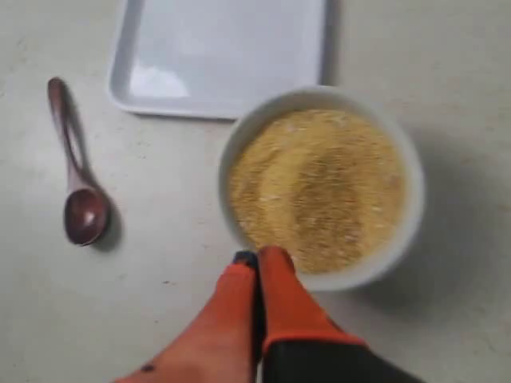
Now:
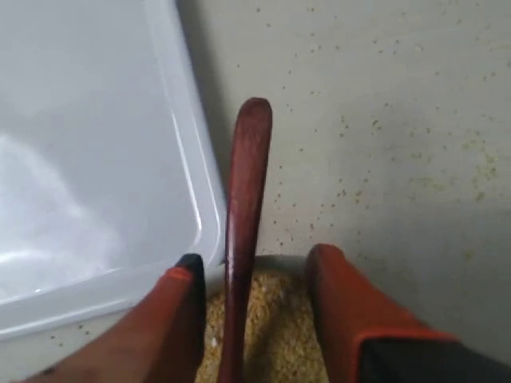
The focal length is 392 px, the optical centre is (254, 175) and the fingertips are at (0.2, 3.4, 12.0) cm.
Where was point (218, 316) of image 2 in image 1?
[303, 120]
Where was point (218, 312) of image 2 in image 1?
[303, 117]
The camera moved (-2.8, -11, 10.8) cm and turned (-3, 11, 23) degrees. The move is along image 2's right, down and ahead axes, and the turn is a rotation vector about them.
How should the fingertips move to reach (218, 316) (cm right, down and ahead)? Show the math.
Match in image 1: (303, 120)
Lens distortion: small
With the camera's turn undone = (303, 120) rotated by (3, -11, -23) degrees = (200, 99)
Disparity in y = 99 - 316 = -217 px
Pixels from centre = 99 - 175 = -76 px
Depth = (focal length * move down - pixels from centre * move ahead) / disparity = (392 * (-11) - (-76) * 10.8) / (-217) = (-4312 - (-820.8)) / (-217) = -3491.2 / (-217) = 16.1 cm
Right of the camera = (x - centre x) * depth / focal length = (218 - 254) * 16.1 / 392 = -1.5 cm
Down from the camera = (y - centre y) * depth / focal length = (316 - 175) * 16.1 / 392 = 5.8 cm
Offset = (right, down, depth) - fingertips = (-1.5, 5.8, 16.1) - (0.2, 3.4, 12.0) = (-1.7, 2.4, 4.1) cm
Between the fingers? no
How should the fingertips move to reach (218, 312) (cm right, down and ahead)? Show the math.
Match in image 1: (303, 117)
Lens distortion: small
With the camera's turn undone = (303, 117) rotated by (3, -11, -23) degrees = (199, 97)
Disparity in y = 97 - 312 = -215 px
Pixels from centre = 97 - 175 = -78 px
Depth = (focal length * move down - pixels from centre * move ahead) / disparity = (392 * (-11) - (-78) * 10.8) / (-215) = (-4312 - (-842.4)) / (-215) = -3469.6 / (-215) = 16.1 cm
Right of the camera = (x - centre x) * depth / focal length = (218 - 254) * 16.1 / 392 = -1.5 cm
Down from the camera = (y - centre y) * depth / focal length = (312 - 175) * 16.1 / 392 = 5.6 cm
Offset = (right, down, depth) - fingertips = (-1.5, 5.6, 16.1) - (0.2, 3.4, 12.0) = (-1.7, 2.2, 4.1) cm
Between the fingers? no
